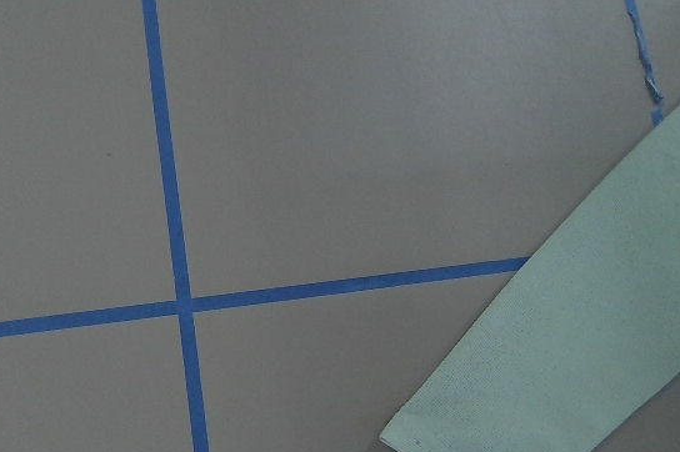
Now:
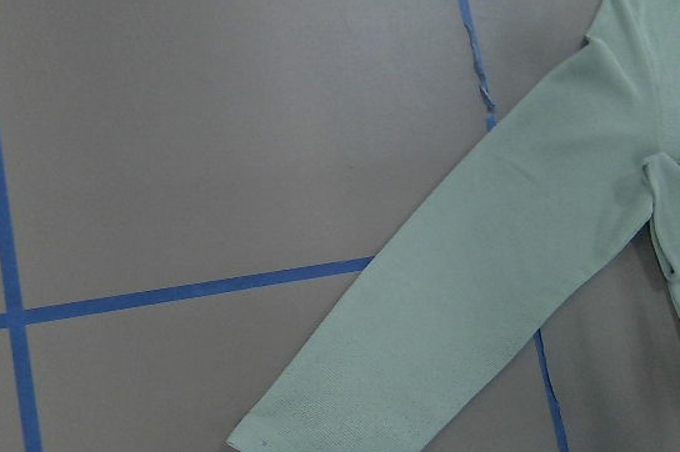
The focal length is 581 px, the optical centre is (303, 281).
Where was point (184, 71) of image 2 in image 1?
[341, 70]
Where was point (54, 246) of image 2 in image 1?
[219, 239]
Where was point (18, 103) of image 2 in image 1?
[189, 102]
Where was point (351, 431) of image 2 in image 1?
[505, 436]
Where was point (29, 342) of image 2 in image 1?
[196, 329]
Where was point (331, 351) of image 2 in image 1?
[485, 352]
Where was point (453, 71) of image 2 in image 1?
[616, 63]
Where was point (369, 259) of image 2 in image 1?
[524, 259]
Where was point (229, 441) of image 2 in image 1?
[382, 437]
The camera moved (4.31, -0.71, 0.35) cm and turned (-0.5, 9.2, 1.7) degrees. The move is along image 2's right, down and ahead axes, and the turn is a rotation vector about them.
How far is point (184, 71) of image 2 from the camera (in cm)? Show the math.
Same point in image 1: (341, 70)
Lens distortion: small
Without the rotation = (341, 70) rotated by (0.5, -9.2, -1.7) degrees = (241, 64)
Parallax in x = 241 - 184 = 57 px
Pixels from centre = 241 - 303 = -62 px
Depth = (focal length · move right - pixels from centre · move ahead) / parallax = (581 · 4.31 - (-62) · 0.35) / 57 = (2504.11 - (-21.7)) / 57 = 2525.81 / 57 = 44.3 cm
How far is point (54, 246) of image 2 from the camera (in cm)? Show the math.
Same point in image 1: (219, 239)
Lens distortion: small
Without the rotation = (219, 239) rotated by (0.5, -9.2, -1.7) degrees = (119, 236)
Parallax in x = 119 - 54 = 65 px
Pixels from centre = 119 - 303 = -184 px
Depth = (focal length · move right - pixels from centre · move ahead) / parallax = (581 · 4.31 - (-184) · 0.35) / 65 = (2504.11 - (-64.4)) / 65 = 2568.51 / 65 = 39.5 cm
